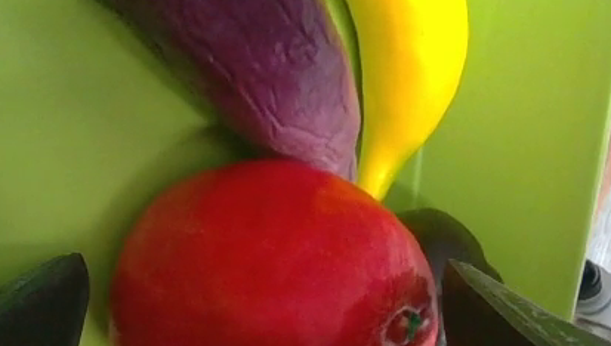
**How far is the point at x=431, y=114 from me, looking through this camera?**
Roughly 22 centimeters.

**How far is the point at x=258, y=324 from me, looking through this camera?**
Roughly 13 centimeters.

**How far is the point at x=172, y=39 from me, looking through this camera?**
Roughly 13 centimeters.

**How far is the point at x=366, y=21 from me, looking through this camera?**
Roughly 19 centimeters.

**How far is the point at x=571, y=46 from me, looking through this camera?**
Roughly 22 centimeters.

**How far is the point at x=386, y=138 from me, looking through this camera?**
Roughly 22 centimeters.

